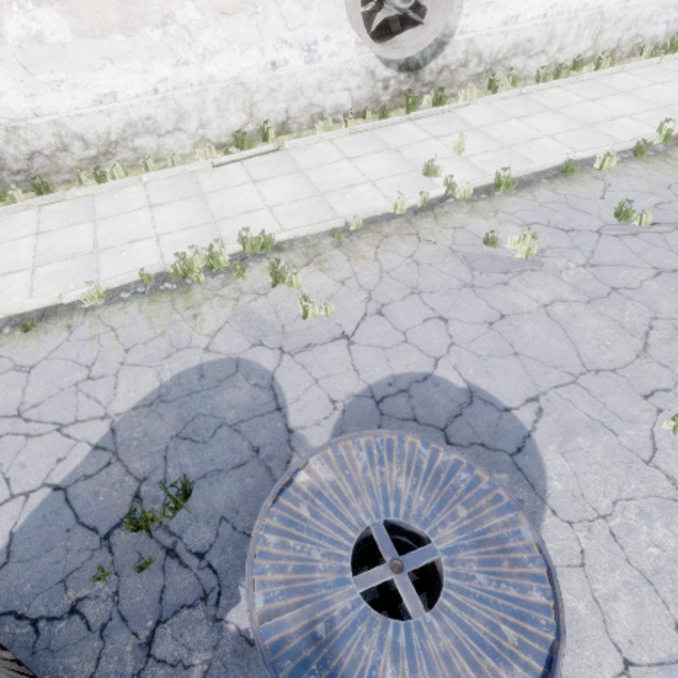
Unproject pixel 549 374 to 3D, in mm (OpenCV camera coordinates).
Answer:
(2359, 369, 5632)

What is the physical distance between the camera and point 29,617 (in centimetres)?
393

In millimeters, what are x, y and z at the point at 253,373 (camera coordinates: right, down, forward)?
(-1051, 392, 5621)

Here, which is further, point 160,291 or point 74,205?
point 74,205

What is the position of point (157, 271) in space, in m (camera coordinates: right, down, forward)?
(-2.81, -1.06, 6.88)

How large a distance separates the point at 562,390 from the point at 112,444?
497 cm

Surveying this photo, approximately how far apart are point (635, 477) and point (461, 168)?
19.6 ft

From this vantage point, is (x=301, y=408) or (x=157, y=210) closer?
(x=301, y=408)

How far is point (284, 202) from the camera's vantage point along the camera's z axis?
8.12m

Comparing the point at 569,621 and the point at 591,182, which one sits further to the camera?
the point at 591,182

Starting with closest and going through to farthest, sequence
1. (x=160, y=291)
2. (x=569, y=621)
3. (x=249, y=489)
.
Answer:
(x=569, y=621) → (x=249, y=489) → (x=160, y=291)

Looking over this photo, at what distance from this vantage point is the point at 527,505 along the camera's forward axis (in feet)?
15.2

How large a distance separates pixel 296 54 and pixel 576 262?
6582 mm

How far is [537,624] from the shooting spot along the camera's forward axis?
324cm

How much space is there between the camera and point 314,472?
12.7 feet

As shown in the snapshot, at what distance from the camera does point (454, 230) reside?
749cm

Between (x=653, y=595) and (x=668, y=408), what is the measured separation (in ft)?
6.55

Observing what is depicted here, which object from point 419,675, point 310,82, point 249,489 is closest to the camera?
point 419,675

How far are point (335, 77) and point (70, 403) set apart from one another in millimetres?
8282

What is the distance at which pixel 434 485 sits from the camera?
382 centimetres

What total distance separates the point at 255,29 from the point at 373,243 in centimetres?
497

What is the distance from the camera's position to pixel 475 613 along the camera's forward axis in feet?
10.7

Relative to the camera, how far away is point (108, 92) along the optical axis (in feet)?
26.0
